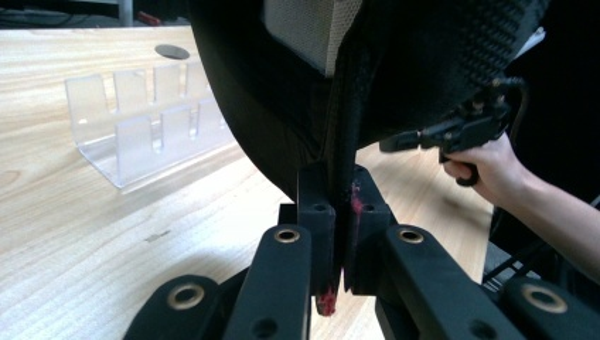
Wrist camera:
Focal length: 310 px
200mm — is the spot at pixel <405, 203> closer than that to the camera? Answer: nope
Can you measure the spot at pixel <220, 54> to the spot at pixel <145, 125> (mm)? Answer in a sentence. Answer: I get 146mm.
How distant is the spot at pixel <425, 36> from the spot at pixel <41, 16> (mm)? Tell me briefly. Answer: roughly 2269mm
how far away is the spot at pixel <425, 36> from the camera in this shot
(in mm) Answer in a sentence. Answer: The depth is 66mm.
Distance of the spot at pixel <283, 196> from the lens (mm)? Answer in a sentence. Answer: It's roughly 321mm from the lens.
